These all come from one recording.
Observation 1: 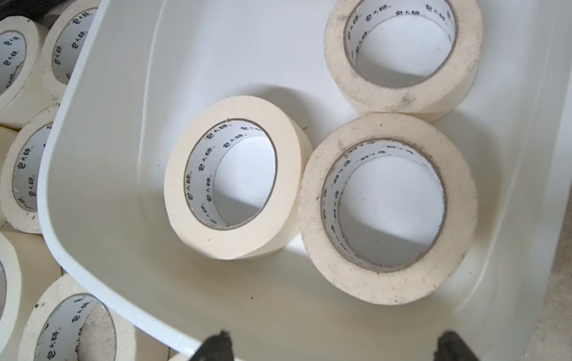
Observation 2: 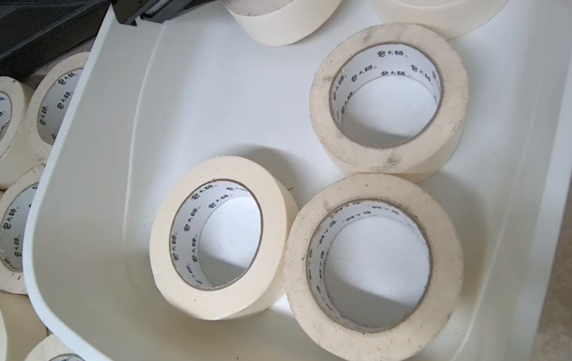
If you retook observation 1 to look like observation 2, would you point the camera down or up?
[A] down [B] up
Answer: [B]
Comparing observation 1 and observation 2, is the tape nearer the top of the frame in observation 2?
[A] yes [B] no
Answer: [B]
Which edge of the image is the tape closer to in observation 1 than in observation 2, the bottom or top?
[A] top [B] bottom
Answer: [A]
